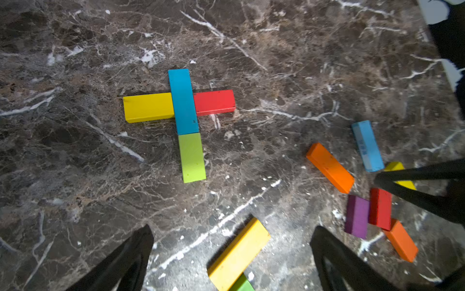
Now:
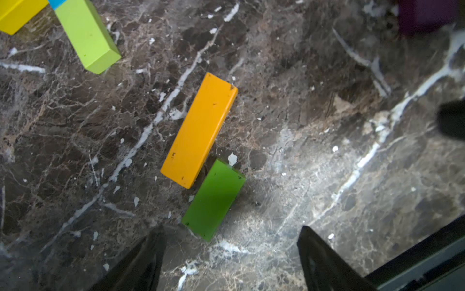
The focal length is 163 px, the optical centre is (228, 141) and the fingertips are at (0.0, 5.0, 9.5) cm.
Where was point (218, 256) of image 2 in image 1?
out of view
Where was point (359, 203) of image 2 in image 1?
out of view
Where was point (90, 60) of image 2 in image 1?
[189, 179]
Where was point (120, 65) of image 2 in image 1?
[201, 183]
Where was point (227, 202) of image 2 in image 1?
out of view
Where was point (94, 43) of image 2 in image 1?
[196, 170]
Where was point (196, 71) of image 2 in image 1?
[247, 208]
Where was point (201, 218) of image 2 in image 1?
out of view
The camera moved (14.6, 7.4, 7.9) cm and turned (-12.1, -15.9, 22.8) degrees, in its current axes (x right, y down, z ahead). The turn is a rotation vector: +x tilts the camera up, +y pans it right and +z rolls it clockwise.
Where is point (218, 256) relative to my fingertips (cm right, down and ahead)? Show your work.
Match in image 1: out of view, so can't triangulate
Depth by eye ≈ 15.1 cm
Right of the camera ≈ -0.9 cm
Down from the camera ≈ 10.0 cm
From the fingertips = (right, down, depth) - fingertips = (-0.9, 10.0, 15.1) - (0.0, 5.0, 9.5) = (-0.9, 5.0, 5.6) cm
Between the fingers? no
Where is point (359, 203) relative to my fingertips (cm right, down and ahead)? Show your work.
Match in image 1: out of view, so can't triangulate
Depth by eye ≈ 14.0 cm
Right of the camera ≈ 11.2 cm
Down from the camera ≈ 5.1 cm
From the fingertips = (right, down, depth) - fingertips = (11.2, 5.1, 14.0) - (0.0, 5.0, 9.5) = (11.2, 0.1, 4.5) cm
Between the fingers? no
